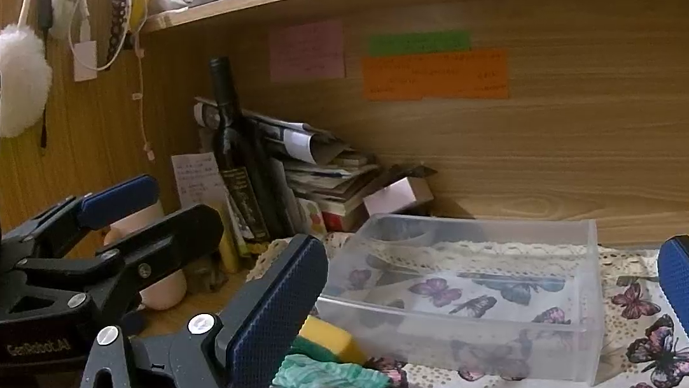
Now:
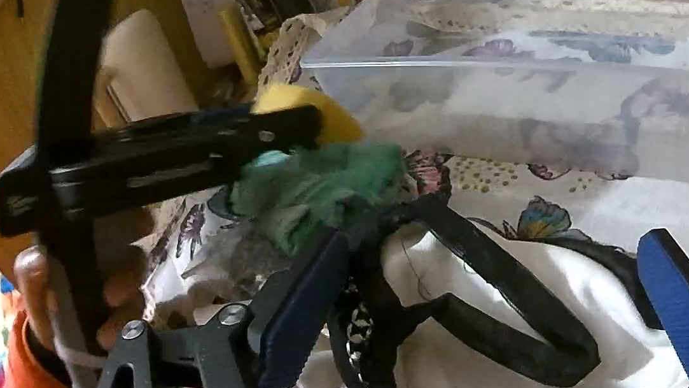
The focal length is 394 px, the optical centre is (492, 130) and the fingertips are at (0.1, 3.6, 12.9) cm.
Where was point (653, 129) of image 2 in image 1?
[541, 347]
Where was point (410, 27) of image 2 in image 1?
[369, 259]
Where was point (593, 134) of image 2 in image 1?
[500, 352]
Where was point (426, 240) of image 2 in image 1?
out of view
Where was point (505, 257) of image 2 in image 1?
out of view
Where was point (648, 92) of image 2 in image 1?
[540, 321]
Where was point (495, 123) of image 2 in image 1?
[434, 342]
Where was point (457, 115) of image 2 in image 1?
[407, 335]
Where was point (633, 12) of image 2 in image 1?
[537, 256]
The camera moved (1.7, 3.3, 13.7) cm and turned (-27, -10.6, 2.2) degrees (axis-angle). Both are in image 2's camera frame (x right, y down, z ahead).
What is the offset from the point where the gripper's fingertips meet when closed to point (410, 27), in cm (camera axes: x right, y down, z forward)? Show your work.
In image 1: (369, 259)
Lens distortion: too large to triangulate
Depth by eye ≈ 33.7 cm
Right of the camera ≈ -7.3 cm
Down from the camera ≈ -9.2 cm
From the fingertips = (right, down, depth) − fingertips = (-7.3, -9.2, 33.7) − (0.1, 3.6, 12.9) = (-7.4, -12.8, 20.8) cm
Between the fingers? no
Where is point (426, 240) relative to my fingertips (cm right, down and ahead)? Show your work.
In image 1: out of view, so can't triangulate
Depth by eye ≈ 11.0 cm
Right of the camera = (x − centre x) × depth ÷ focal length = (426 − 492) × 11.0 ÷ 394 = -1.8 cm
Down from the camera = (y − centre y) × depth ÷ focal length = (240 − 130) × 11.0 ÷ 394 = 3.1 cm
From the fingertips = (right, down, depth) − fingertips = (-1.8, 3.1, 11.0) − (0.1, 3.6, 12.9) = (-1.9, -0.5, -1.9) cm
Between the fingers? maybe
